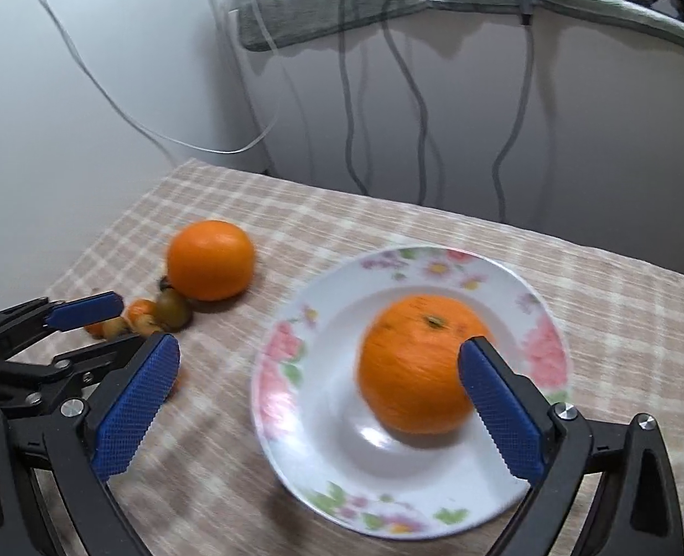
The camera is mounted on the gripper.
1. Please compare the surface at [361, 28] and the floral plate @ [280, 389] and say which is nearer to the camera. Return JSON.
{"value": "floral plate @ [280, 389]"}
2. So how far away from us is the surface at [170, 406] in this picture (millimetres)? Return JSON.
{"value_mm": 212}
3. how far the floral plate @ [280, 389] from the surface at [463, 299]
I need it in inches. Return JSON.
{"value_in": 5.0}
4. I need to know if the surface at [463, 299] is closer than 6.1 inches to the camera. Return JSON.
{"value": false}
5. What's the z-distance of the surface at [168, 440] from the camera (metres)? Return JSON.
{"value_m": 0.195}
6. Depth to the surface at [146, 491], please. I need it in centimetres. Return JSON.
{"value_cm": 16.9}
